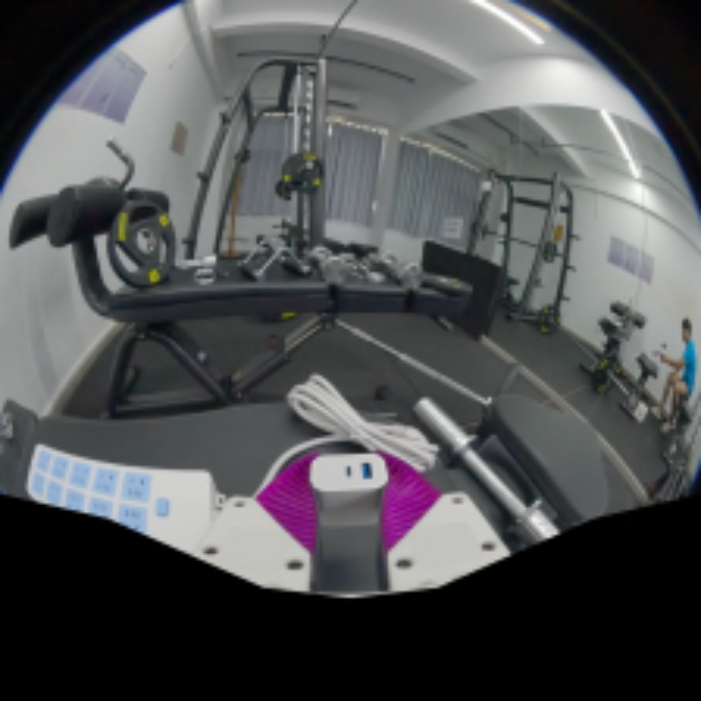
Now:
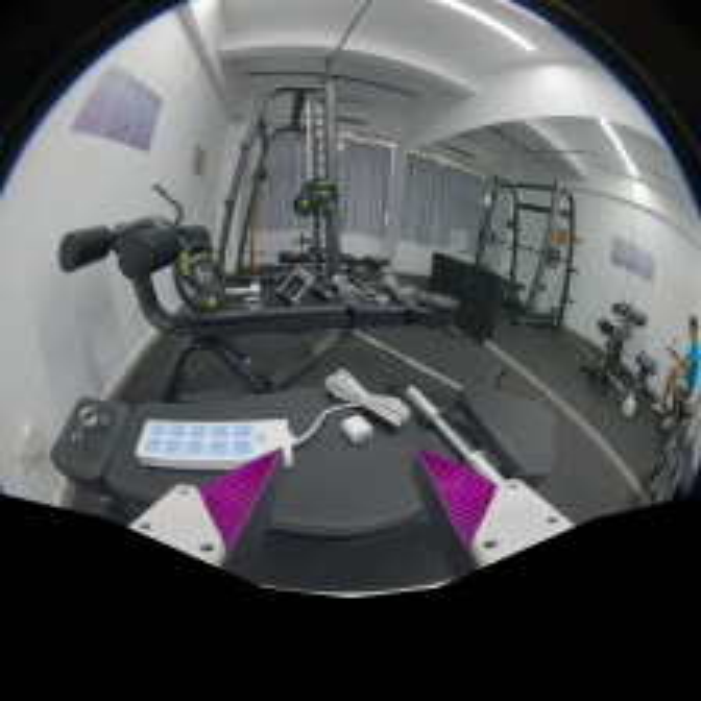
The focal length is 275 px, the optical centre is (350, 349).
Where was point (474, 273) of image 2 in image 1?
[472, 264]
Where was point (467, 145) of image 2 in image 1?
[463, 135]
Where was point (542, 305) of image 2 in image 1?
[536, 301]
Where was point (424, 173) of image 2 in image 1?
[415, 162]
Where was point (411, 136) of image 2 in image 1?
[404, 122]
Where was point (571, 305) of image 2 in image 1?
[565, 302]
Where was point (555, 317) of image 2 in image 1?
[551, 314]
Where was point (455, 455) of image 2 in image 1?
[498, 509]
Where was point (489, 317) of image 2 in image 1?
[487, 311]
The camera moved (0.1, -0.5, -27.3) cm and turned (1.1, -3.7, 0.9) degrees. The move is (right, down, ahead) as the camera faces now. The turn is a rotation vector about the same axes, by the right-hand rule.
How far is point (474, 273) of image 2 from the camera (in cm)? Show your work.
Same point in image 1: (472, 264)
Lens distortion: too large to triangulate
Estimated depth ≈ 251.3 cm
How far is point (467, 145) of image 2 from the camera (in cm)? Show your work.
Same point in image 1: (463, 135)
Lens distortion: too large to triangulate
Estimated depth ≈ 355.6 cm
